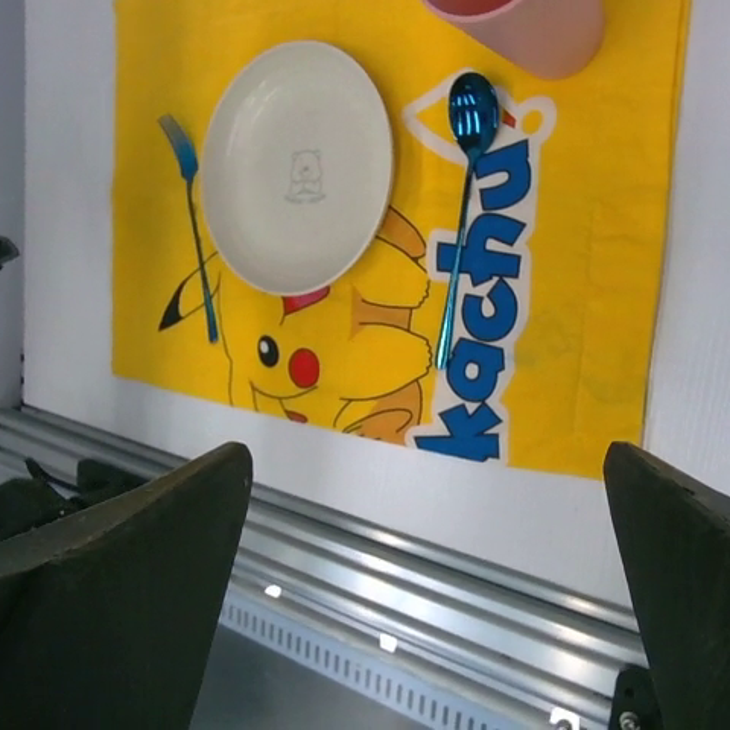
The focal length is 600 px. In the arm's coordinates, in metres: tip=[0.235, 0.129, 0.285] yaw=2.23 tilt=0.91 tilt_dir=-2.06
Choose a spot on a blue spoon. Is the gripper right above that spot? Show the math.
Blue spoon: at (461, 213)
Spot straight below the gripper: (625, 377)
Offset right in the image ≈ -0.118 m
Offset up in the image ≈ 0.115 m
Image right, in the arm's axes = (cos(yaw), sin(yaw)) = (cos(2.23), sin(2.23)) = (-0.612, 0.790)
Image up, in the arm's axes = (-sin(yaw), cos(yaw)) = (-0.790, -0.612)
Move = offset right * image right + offset up * image up = -0.118 * (-0.612, 0.790) + 0.115 * (-0.790, -0.612) = (-0.019, -0.164) m
Target = tip + move = (0.235, 0.129) + (-0.019, -0.164) = (0.216, -0.035) m
Distance to move = sqrt((-0.019)^2 + (-0.164)^2) = 0.165 m
Lined up (within 0.02 m)? 0.165 >= 0.02, so no
